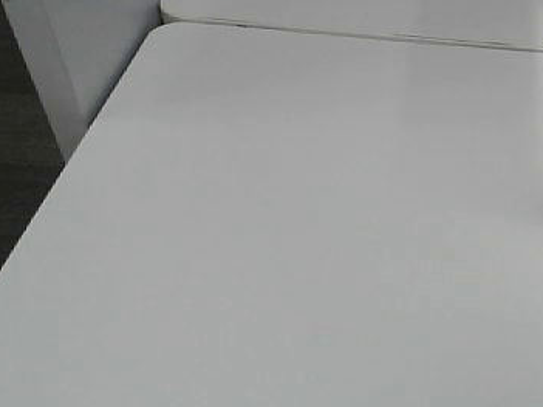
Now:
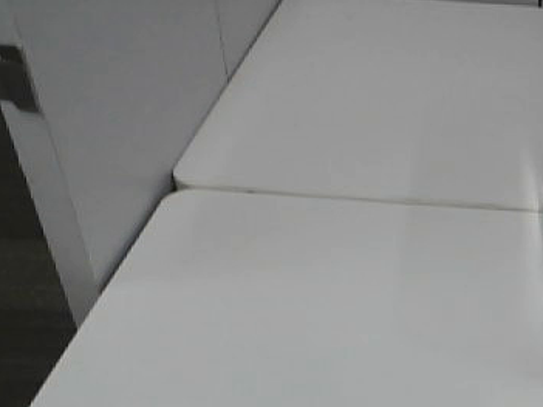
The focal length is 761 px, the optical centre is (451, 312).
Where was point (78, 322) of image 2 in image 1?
[67, 162]
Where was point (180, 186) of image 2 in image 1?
[167, 18]
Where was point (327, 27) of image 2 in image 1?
out of view
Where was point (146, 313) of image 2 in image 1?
[136, 151]
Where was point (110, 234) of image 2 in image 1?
[95, 67]
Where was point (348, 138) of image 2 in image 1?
out of view
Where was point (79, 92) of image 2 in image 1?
out of view
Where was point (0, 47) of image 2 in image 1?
out of view
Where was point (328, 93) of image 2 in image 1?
out of view
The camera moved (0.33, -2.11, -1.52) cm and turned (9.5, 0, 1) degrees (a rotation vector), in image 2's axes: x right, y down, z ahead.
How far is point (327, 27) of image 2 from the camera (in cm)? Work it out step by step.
Match in image 1: out of view, so can't triangulate
Estimated depth ≈ 112.3 cm
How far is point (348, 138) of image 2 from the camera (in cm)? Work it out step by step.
Match in image 1: out of view, so can't triangulate
Estimated depth ≈ 86.7 cm
